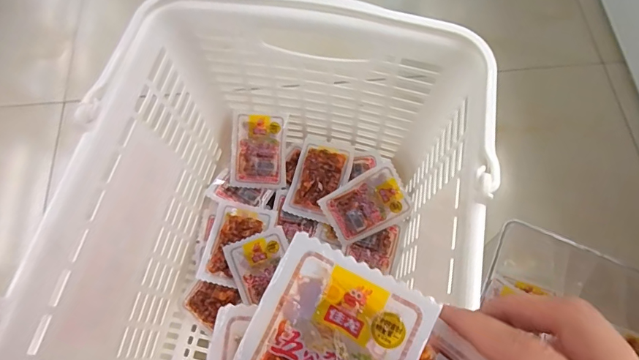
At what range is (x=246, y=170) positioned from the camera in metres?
0.50

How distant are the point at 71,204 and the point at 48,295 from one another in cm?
6.8

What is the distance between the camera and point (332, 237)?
48.0cm

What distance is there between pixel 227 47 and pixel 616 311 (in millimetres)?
498

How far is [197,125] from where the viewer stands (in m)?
0.47

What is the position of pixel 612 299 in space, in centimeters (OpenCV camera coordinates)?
(32.4, 13.2, 46.4)

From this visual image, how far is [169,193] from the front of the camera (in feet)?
1.44

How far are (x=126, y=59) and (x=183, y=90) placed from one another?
8.6 centimetres

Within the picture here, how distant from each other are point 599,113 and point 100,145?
603 millimetres

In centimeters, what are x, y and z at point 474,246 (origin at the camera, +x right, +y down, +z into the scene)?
(10.8, 4.7, 29.2)

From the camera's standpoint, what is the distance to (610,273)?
1.589ft

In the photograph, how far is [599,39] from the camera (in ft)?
2.04

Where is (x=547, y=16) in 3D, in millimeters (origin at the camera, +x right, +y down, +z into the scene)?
(358, -256, 657)

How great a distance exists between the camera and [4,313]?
0.906 ft

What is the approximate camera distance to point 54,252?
0.30 metres

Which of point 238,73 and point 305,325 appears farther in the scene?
point 238,73

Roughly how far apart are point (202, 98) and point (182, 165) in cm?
7.7

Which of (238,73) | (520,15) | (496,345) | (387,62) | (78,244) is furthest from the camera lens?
(520,15)

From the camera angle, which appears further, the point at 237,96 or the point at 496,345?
the point at 237,96

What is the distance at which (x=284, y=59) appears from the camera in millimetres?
414

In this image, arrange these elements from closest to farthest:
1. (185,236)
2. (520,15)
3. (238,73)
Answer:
(238,73) → (185,236) → (520,15)

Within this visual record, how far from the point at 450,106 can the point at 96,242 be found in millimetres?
332
